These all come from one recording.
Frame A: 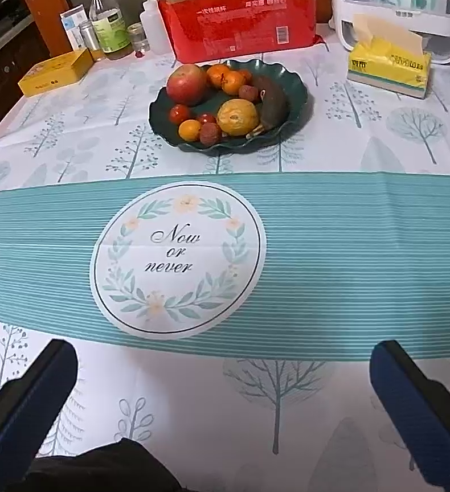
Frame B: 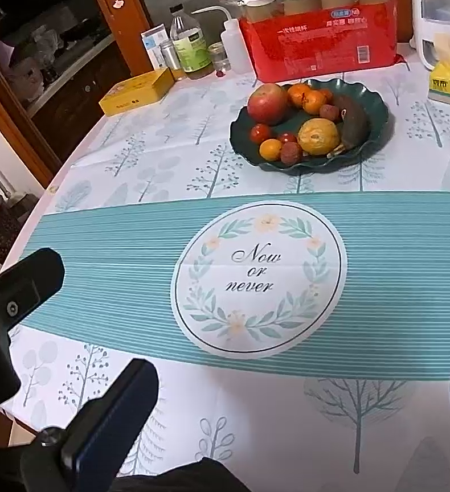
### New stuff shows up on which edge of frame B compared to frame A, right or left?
left

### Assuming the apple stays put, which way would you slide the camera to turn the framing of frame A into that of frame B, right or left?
left

